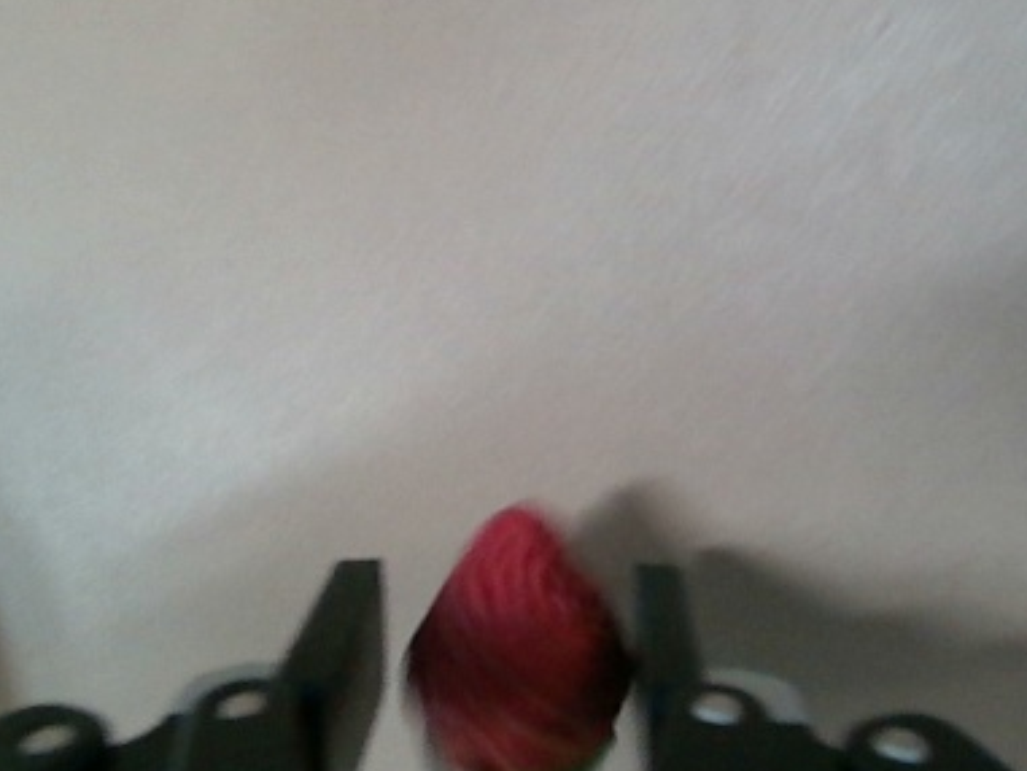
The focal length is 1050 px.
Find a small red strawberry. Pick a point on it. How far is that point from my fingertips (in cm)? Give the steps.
Where the fingertips would meet: at (509, 624), depth ~ 16.4 cm
Small red strawberry: at (516, 648), depth ~ 14.3 cm
Ahead = object depth - fingertip depth = 14.3 - 16.4 = -2.1 cm
Right of the fingertips ~ 0.2 cm
Down from the fingertips ~ -0.4 cm
Straight-line distance = sqrt(ahead**2 + right**2 + down**2) = sqrt((-2.1)**2 + 0.2**2 + (-0.4)**2) = 2.1 cm
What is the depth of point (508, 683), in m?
0.141
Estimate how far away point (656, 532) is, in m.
0.175
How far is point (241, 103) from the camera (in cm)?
22.1
